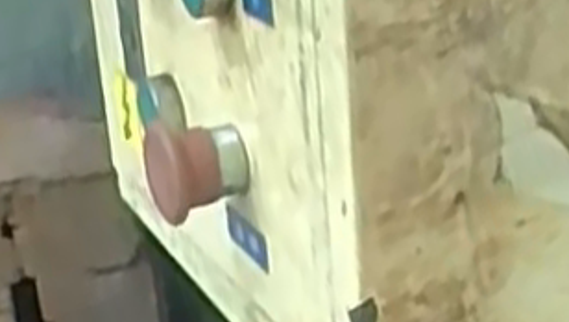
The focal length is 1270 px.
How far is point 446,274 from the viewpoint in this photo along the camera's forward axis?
0.41m

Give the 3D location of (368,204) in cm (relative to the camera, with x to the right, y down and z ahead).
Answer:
(2.6, 1.4, 39.4)

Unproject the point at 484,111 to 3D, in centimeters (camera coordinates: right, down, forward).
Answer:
(6.4, -1.6, 40.1)

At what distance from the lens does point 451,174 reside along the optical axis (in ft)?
1.32

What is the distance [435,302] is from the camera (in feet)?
1.36

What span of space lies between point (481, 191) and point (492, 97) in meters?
0.03

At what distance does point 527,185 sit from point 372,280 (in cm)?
6.2

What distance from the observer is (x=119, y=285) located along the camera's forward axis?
227.6 cm

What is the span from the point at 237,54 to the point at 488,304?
0.441 ft

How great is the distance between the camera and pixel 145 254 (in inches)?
88.92

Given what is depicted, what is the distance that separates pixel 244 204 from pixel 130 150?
156 mm

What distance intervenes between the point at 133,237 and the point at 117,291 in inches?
4.07

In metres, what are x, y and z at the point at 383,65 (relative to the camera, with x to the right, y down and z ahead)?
(0.030, -0.028, 0.380)

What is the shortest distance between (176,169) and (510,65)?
0.439 ft

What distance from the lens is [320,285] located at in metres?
0.44

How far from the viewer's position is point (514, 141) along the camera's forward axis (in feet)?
1.35

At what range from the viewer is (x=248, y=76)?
47.6 centimetres

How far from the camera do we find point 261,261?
487 mm
